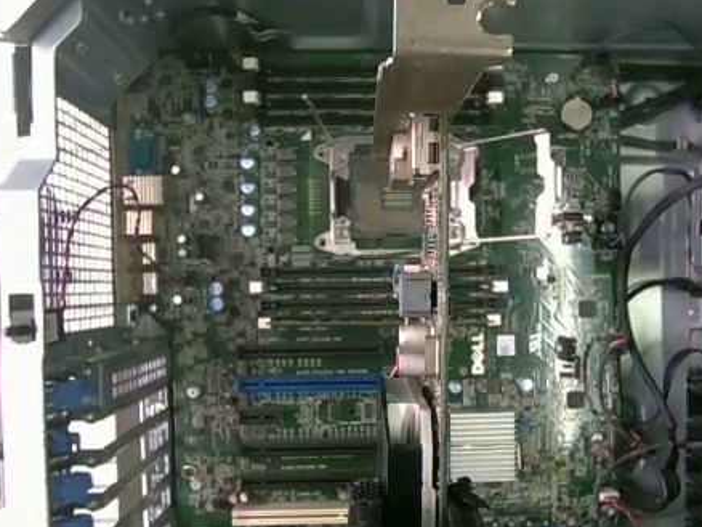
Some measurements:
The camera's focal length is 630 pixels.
- What is the direct line distance between the spot at pixel (132, 359) and the motherboard at pixel (292, 271)?
- ~0.110 m
- Looking at this photo, what's the depth of the motherboard at pixel (292, 271)?
- ~0.396 m
- Estimate how far from the lens the spot at pixel (694, 305) is.
- ~0.406 m
